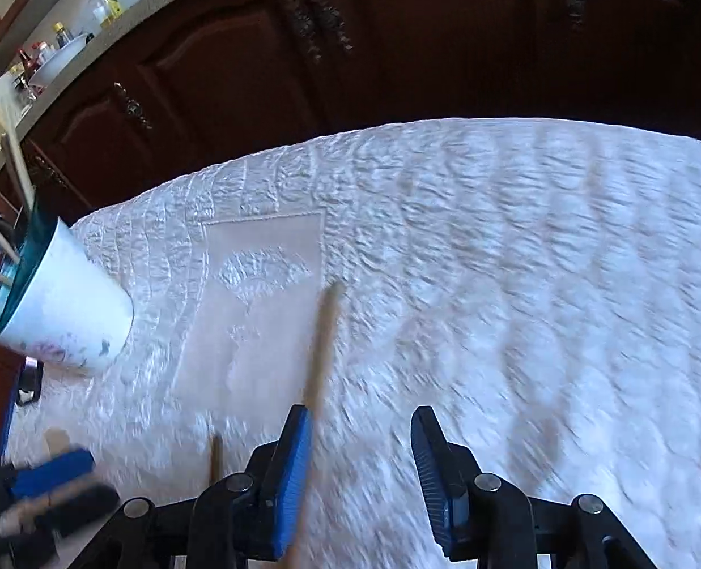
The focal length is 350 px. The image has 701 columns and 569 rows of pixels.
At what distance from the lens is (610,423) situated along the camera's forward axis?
0.12m

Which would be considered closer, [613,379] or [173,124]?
[613,379]

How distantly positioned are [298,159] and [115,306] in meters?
0.20

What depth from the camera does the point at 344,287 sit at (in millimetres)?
206

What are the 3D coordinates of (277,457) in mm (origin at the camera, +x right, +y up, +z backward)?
(-21, -47, -87)

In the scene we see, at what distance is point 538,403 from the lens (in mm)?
140

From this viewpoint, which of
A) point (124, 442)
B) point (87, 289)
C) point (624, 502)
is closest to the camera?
point (624, 502)

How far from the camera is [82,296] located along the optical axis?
214 mm

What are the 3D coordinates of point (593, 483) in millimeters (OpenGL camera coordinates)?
(108, -84, -108)

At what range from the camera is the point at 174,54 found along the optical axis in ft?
1.60

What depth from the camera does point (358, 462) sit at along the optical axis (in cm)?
15.0

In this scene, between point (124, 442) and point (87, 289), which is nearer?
point (124, 442)

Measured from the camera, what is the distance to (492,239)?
0.18 m

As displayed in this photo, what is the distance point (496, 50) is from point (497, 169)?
0.45 m

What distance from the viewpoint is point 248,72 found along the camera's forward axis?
21.19 inches

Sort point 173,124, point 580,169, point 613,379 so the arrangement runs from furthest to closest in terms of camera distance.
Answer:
point 173,124
point 580,169
point 613,379

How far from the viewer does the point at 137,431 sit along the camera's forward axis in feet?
0.65

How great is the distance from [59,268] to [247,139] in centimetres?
55.6

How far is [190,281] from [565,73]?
65.1 cm

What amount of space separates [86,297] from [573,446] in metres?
0.33

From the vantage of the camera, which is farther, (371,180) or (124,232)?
(124,232)

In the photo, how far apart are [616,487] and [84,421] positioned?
371 millimetres

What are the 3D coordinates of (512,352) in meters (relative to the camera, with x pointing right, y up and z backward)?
(0.080, -0.032, -0.158)
